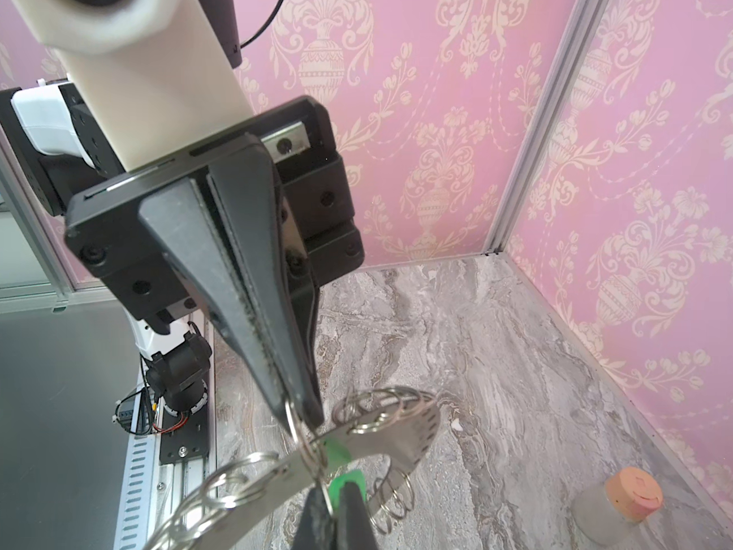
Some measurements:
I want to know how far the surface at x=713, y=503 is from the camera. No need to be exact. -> Roughly 612mm from the viewpoint.
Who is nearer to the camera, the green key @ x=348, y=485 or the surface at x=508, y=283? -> The green key @ x=348, y=485.
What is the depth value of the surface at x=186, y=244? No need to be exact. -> It's about 109mm away.
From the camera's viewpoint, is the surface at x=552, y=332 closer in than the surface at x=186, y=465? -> No.
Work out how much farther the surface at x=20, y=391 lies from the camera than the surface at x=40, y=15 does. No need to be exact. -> The surface at x=20, y=391 sits 498mm further back.
